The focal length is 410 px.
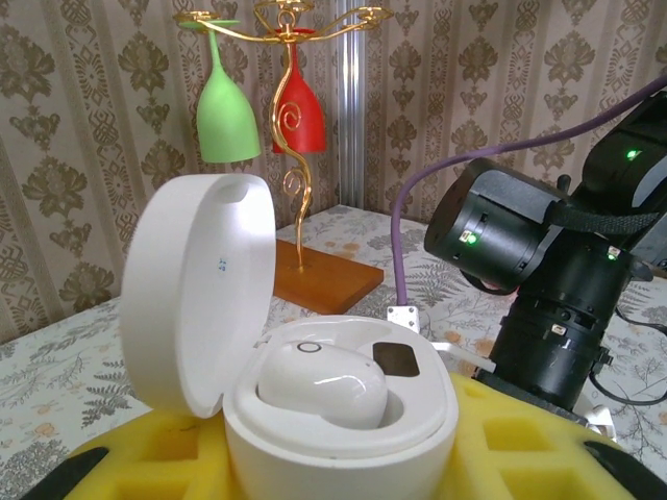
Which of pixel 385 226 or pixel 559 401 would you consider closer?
pixel 559 401

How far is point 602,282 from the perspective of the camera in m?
0.242

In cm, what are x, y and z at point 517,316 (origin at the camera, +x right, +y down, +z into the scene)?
(11.7, 4.2, 26.2)

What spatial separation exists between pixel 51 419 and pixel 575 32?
807 millimetres

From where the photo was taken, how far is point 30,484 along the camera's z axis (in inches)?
11.98

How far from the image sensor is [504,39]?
654 mm

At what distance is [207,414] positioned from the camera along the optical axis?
2.44 inches

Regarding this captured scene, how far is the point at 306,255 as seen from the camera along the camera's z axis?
0.628m

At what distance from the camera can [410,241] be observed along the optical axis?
71.7 cm

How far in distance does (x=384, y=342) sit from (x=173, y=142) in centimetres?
58.9

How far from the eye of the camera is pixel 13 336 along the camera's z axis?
484 mm

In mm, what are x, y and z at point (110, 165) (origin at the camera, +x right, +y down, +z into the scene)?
(-296, -112, 528)

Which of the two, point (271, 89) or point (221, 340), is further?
point (271, 89)

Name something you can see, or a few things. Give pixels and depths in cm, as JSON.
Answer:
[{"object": "open white charging case", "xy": [339, 447], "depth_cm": 5.2}]

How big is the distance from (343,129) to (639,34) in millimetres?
516

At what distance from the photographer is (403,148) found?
835 mm

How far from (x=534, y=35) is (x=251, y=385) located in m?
0.740

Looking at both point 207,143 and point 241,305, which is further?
point 207,143
